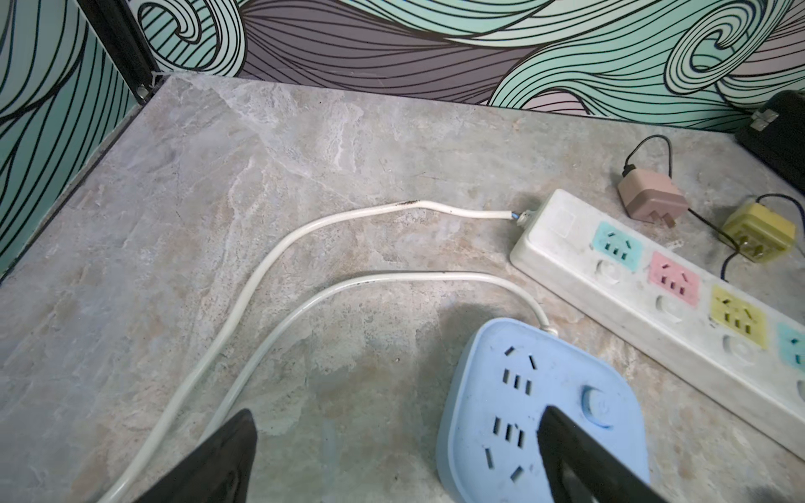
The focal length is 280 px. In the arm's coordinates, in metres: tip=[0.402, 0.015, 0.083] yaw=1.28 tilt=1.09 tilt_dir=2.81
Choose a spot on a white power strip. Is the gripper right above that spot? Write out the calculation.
White power strip: pixel (711, 332)
Going straight down, the gripper lands at: (385, 438)
Gap right in the picture ≈ 0.213 m
Gap up in the picture ≈ 0.056 m
Picture right, in the arm's axes = (cos(yaw), sin(yaw)) = (cos(1.28), sin(1.28)) = (0.287, 0.958)
Picture up, in the arm's axes = (-sin(yaw), cos(yaw)) = (-0.958, 0.287)
Move = gap right * picture right + gap up * picture up = 0.213 * (0.287, 0.958) + 0.056 * (-0.958, 0.287) = (0.007, 0.220) m
Goal = tip + move = (0.402, 0.015) + (0.007, 0.220) = (0.409, 0.235) m
Distance to move = sqrt(0.007^2 + 0.220^2) = 0.220 m
Lined up (within 0.02 m)? 0.220 >= 0.02, so no
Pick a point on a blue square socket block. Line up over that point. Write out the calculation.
Blue square socket block: pixel (613, 242)
Going straight down, the gripper lands at: (385, 438)
Gap right in the picture ≈ 0.173 m
Gap up in the picture ≈ 0.122 m
Picture right, in the arm's axes = (cos(yaw), sin(yaw)) = (cos(1.28), sin(1.28)) = (0.287, 0.958)
Picture up, in the arm's axes = (-sin(yaw), cos(yaw)) = (-0.958, 0.287)
Move = gap right * picture right + gap up * picture up = 0.173 * (0.287, 0.958) + 0.122 * (-0.958, 0.287) = (-0.067, 0.201) m
Goal = tip + move = (0.402, 0.015) + (-0.067, 0.201) = (0.335, 0.216) m
Distance to move = sqrt((-0.067)^2 + 0.201^2) = 0.212 m
Lined up before the move (within 0.02 m)? 0.212 >= 0.02, so no
